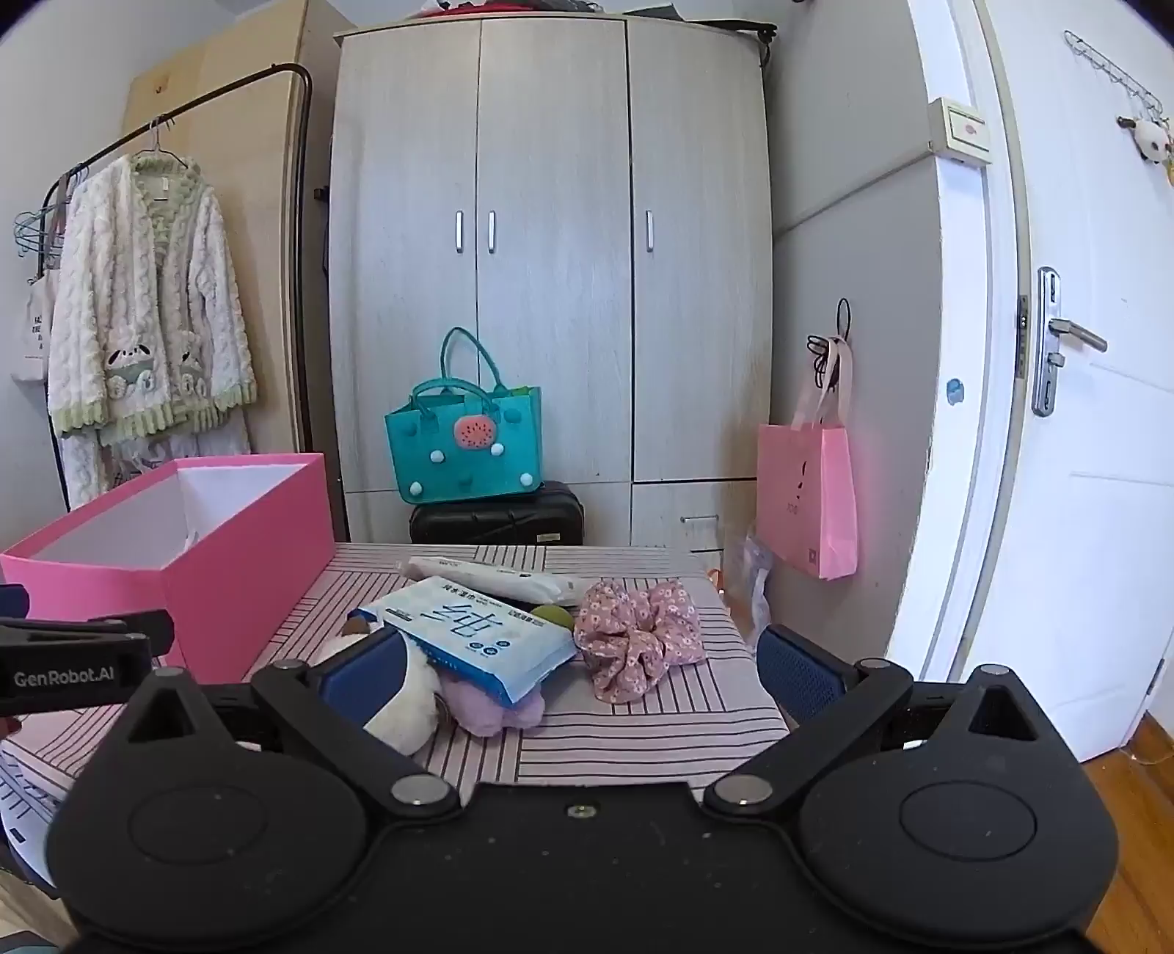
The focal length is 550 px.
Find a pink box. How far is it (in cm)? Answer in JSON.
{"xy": [213, 541], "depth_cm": 29.8}
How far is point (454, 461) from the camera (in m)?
1.032
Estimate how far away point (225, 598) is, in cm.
31.1
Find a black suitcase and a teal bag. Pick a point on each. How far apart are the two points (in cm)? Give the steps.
Black suitcase: at (548, 514), depth ≈ 105.5 cm
Teal bag: at (462, 442), depth ≈ 100.6 cm
Gap in the image plane ≈ 20.9 cm
Depth gap = 105.5 - 100.6 = 4.9 cm
Straight-line distance = √(gap in the image plane² + depth gap²) = √(20.9² + 4.9²) = 21.5 cm
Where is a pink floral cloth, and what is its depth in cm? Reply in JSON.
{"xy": [629, 637], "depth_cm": 33.7}
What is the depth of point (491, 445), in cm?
103.0
